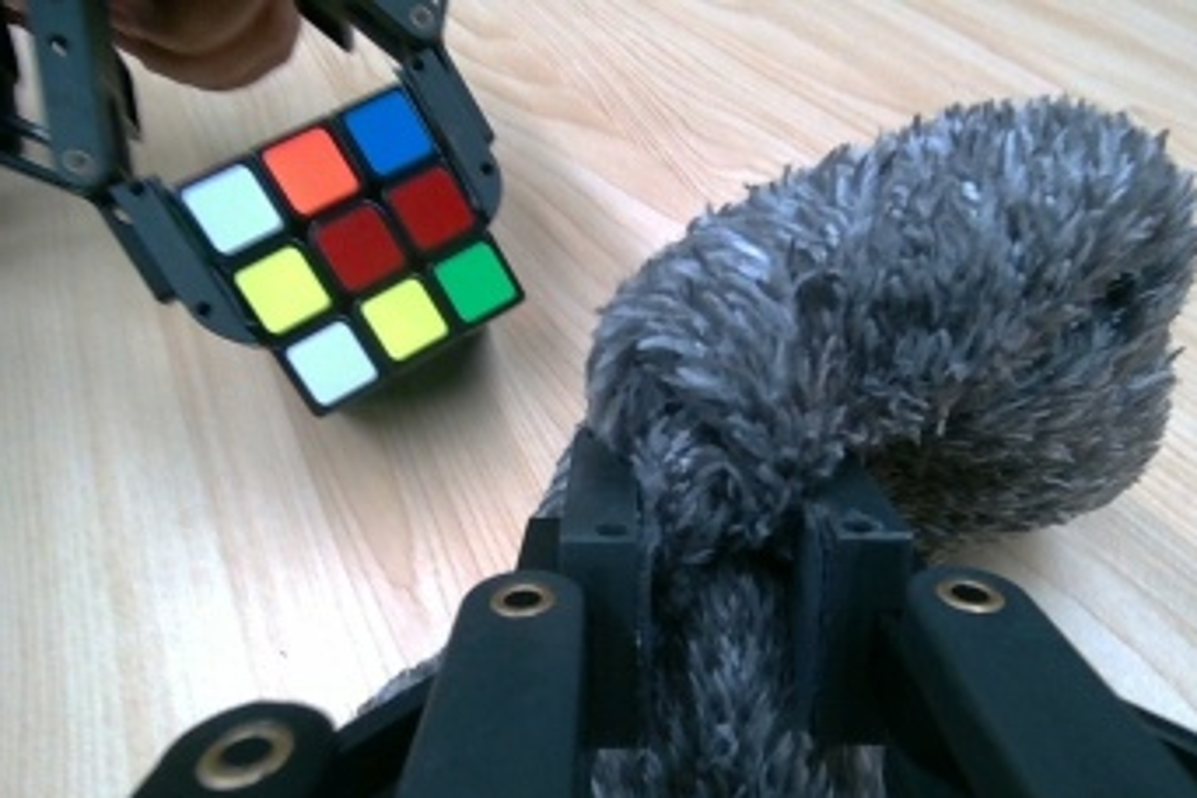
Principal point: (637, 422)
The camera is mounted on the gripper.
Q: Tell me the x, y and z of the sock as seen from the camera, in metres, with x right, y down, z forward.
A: 0.031, -0.010, 0.080
